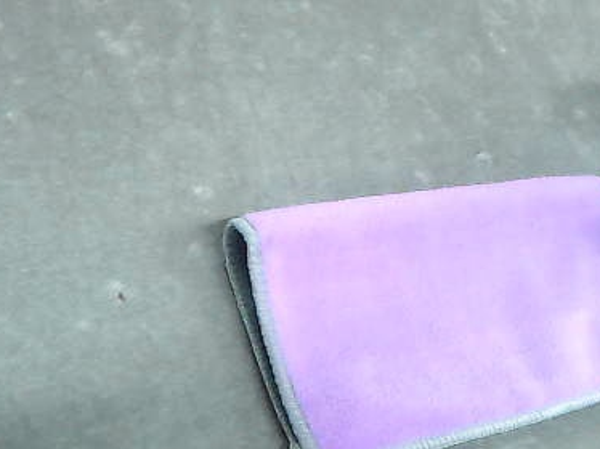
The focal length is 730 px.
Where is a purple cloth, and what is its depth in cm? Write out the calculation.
Pixel: (430, 319)
Endpoints: (415, 193), (484, 433)
Size in the image = sqrt((484 - 415)^2 + (433 - 193)^2) = 250 px
Real size: about 12.7 cm
Depth = focal length * real size / size in the image = 730 * 12.7 / 250 = 37.1 cm
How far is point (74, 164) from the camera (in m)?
0.336
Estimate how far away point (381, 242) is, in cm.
35.8
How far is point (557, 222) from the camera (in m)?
0.408
